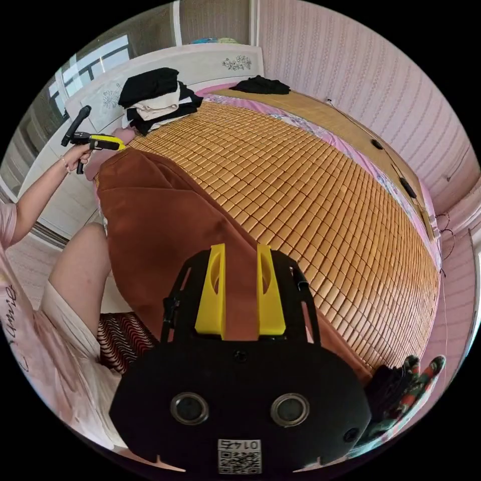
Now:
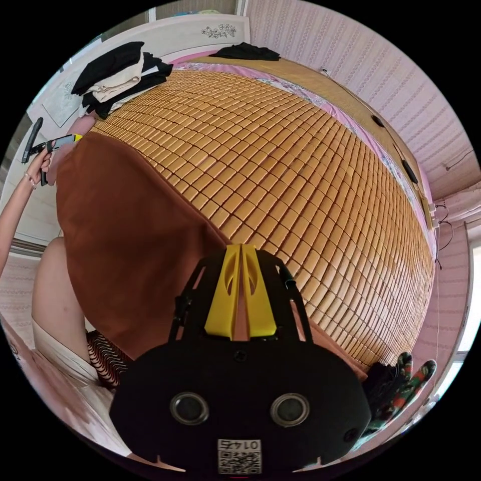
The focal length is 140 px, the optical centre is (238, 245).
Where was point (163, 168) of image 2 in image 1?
[201, 181]
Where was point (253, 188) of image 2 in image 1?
[265, 200]
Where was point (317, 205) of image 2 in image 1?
[314, 213]
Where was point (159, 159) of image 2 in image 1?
[197, 175]
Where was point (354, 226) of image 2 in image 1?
[347, 230]
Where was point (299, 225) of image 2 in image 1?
[299, 226]
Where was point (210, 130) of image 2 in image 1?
[235, 157]
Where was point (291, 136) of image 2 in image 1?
[295, 163]
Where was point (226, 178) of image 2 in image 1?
[247, 192]
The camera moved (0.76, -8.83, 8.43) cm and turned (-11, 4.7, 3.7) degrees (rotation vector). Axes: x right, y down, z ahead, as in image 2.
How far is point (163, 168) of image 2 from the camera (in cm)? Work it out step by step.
In image 1: (201, 181)
Lens distortion: too large to triangulate
Estimated depth: about 26.2 cm
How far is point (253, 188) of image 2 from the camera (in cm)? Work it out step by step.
In image 1: (265, 200)
Lens distortion: small
Without the rotation = (265, 200) rotated by (11, -4.7, -3.7) degrees = (251, 167)
Parallax in y = 167 - 188 = -21 px
Pixels from centre = 167 - 245 = -78 px
Depth = (focal length * move down - pixels from centre * move ahead) / parallax = (140 * (-8.83) - (-78) * 8.43) / (-21) = (-1236.2 - (-657.54)) / (-21) = -578.66 / (-21) = 27.6 cm
